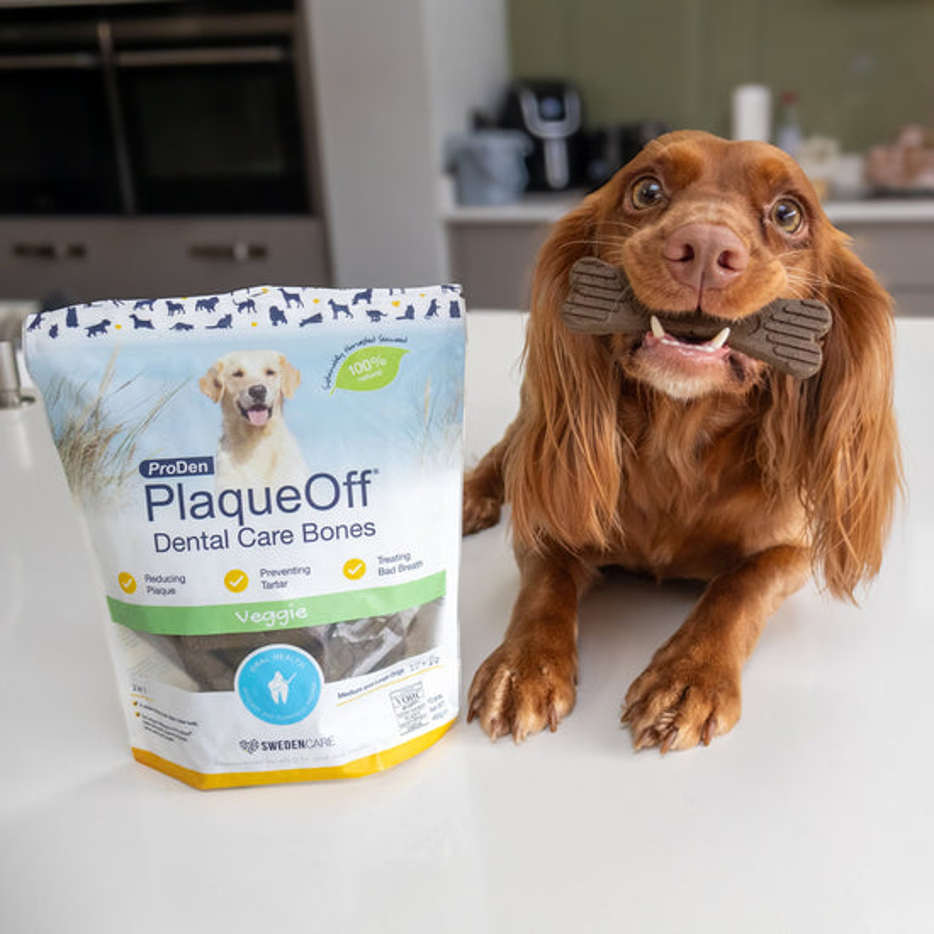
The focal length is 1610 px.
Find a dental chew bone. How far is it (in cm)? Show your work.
Pixel: (748, 335)
Endpoints: (568, 294), (819, 342)
Apparent size = sqrt((819 - 568)^2 + (342 - 294)^2) = 256 px
True size: about 12.7 cm
Depth = focal length * true size / apparent size = 1610 * 12.7 / 256 = 79.9 cm
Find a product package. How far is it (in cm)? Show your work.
Pixel: (269, 520)
Endpoints: (225, 296), (323, 775)
Apparent size = sqrt((323 - 225)^2 + (775 - 296)^2) = 489 px
True size: about 22.2 cm
Depth = focal length * true size / apparent size = 1610 * 22.2 / 489 = 73.1 cm
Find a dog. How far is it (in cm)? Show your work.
Pixel: (688, 437)
Endpoints: (637, 748), (770, 146)
Apparent size = sqrt((770 - 637)^2 + (748 - 146)^2) = 617 px
True size: about 32.6 cm
Depth = focal length * true size / apparent size = 1610 * 32.6 / 617 = 85.1 cm
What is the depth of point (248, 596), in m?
0.729
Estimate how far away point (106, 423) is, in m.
0.718
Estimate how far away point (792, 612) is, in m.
0.901
